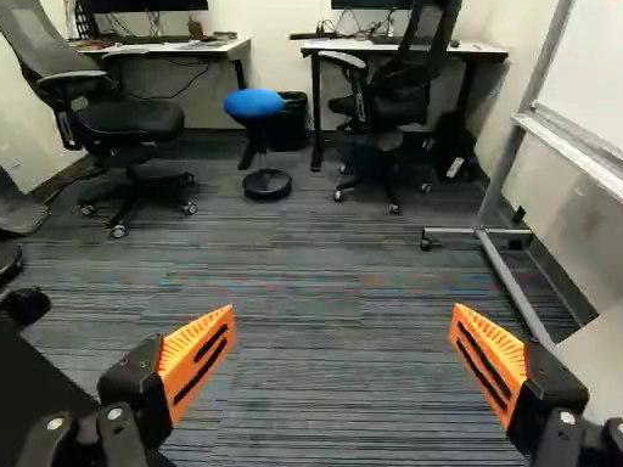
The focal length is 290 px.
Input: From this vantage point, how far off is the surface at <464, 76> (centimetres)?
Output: 210.7 centimetres
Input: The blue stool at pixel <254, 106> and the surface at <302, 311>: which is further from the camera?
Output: The blue stool at pixel <254, 106>
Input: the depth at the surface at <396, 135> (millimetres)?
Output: 1754 millimetres
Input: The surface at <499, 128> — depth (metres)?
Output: 1.753 metres
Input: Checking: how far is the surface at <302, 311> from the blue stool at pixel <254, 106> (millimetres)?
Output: 1069 millimetres
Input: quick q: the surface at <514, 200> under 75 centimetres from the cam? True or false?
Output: False
